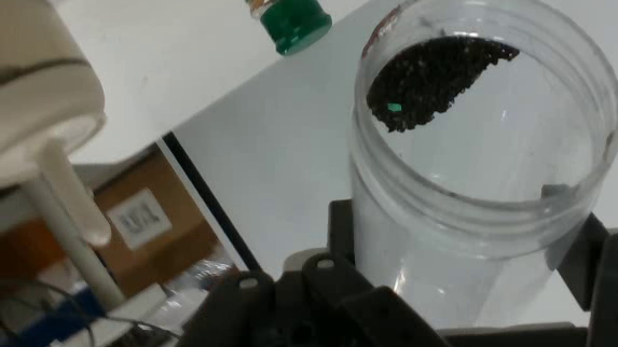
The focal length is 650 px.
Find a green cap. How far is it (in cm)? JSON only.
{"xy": [296, 22], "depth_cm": 34.9}
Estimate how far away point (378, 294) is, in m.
0.116
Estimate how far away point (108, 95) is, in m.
0.588
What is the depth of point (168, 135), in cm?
100.8
